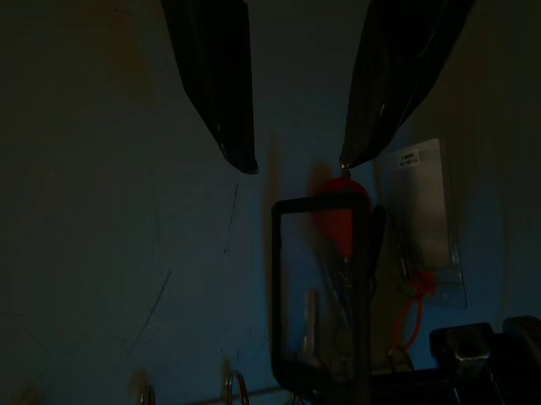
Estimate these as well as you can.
**Question:** distance from camera to the surface at (158, 317)? Don't use digits.
**Answer:** seven inches

**Question:** distance the surface at (407, 114) and the surface at (216, 366)
Don't use digits.
**Answer:** six inches

**Question:** Where along the depth axis is the surface at (226, 364), counting from the camera? Don't use digits.
**Answer:** seven inches

**Question:** Is the surface at (374, 69) nearer the camera than the surface at (142, 313) is? Reply YES or NO.
**Answer:** YES

**Question:** which one is more distant the surface at (147, 282) or the surface at (407, 114)
**Answer:** the surface at (147, 282)

**Question:** What's the camera depth reading for the surface at (216, 366)? Don't use digits.
**Answer:** seven inches

